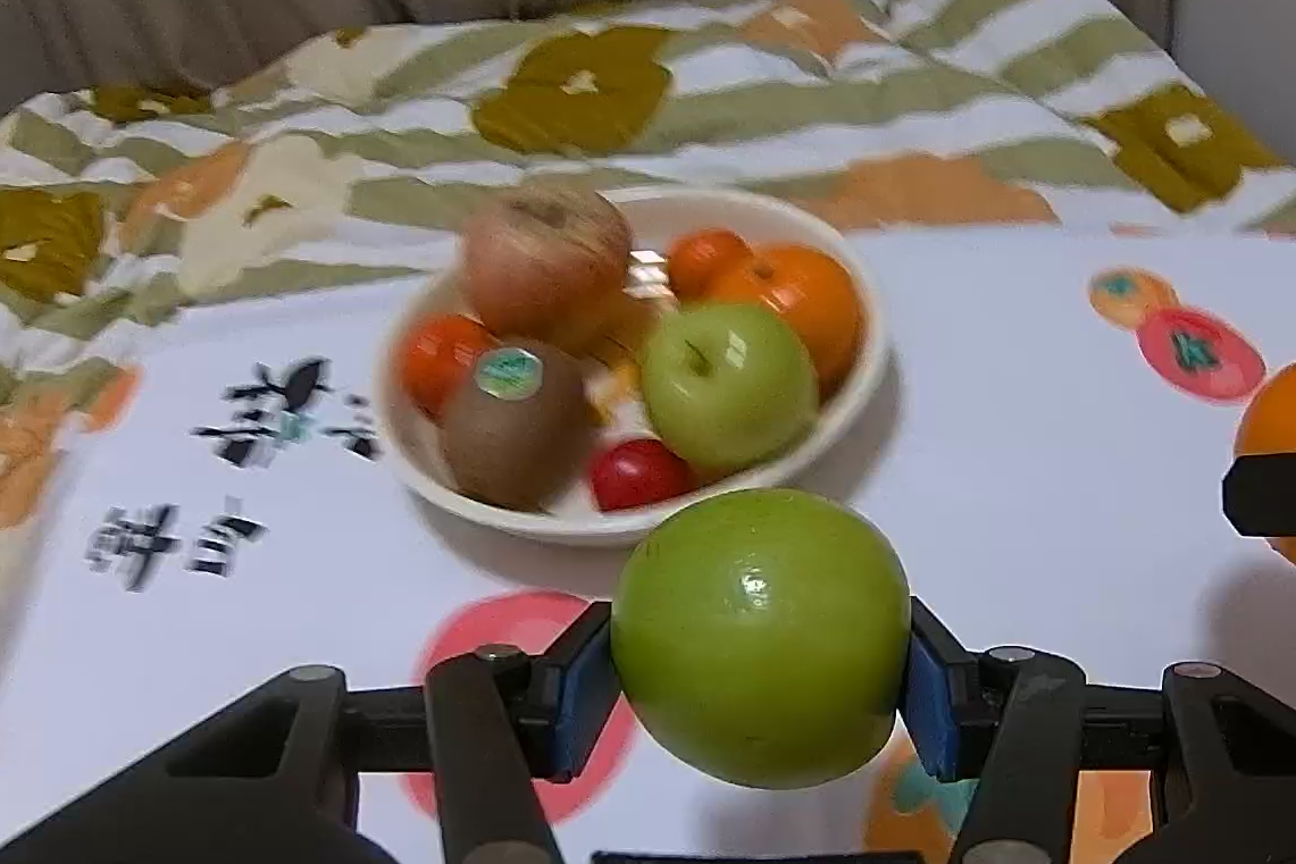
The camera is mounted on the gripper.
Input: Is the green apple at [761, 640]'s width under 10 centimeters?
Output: yes
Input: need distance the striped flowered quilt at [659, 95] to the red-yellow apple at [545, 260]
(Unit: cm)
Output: 63.3
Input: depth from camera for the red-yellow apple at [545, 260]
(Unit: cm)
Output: 29.7
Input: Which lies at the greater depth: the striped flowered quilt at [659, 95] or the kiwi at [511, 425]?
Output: striped flowered quilt
